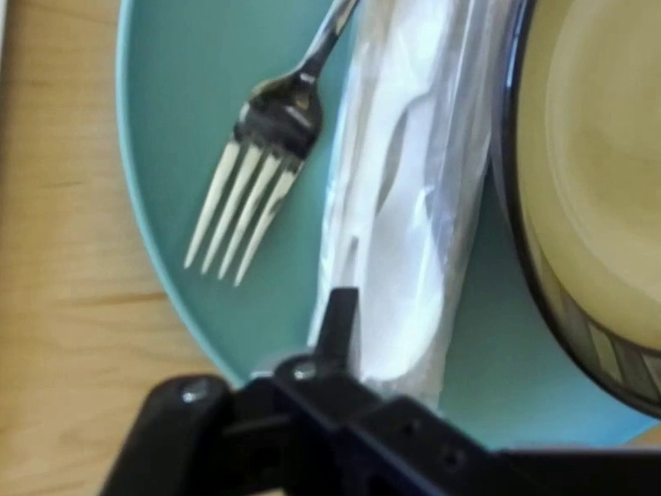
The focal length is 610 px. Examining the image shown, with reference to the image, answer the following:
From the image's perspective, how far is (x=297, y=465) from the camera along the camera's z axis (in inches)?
4.69

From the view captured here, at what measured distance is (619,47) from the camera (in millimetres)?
187

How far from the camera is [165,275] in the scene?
17.1 centimetres

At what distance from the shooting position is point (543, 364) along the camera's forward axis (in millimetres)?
216

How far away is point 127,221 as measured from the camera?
18.2 cm

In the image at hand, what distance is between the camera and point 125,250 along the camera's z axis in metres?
0.185

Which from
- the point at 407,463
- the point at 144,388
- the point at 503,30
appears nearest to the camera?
the point at 407,463

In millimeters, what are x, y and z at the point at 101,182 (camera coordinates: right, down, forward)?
(-63, -18, 179)

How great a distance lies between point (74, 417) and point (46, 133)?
0.084 metres

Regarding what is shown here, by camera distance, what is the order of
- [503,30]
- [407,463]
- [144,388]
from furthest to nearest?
[144,388] > [503,30] > [407,463]

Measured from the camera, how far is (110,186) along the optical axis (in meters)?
0.179

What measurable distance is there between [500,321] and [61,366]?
0.138m

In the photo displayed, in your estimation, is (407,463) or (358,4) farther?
(358,4)

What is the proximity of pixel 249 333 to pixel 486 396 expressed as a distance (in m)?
0.089

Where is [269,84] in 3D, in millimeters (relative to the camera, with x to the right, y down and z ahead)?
(-17, -46, 173)

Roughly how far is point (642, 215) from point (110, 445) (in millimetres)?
190

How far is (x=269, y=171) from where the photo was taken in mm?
177

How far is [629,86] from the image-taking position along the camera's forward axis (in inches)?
7.52

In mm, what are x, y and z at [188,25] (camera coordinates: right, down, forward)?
(-36, -58, 164)

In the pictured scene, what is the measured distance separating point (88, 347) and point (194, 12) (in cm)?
10.0

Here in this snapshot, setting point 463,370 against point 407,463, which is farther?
point 463,370

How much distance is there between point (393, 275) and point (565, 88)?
0.267ft
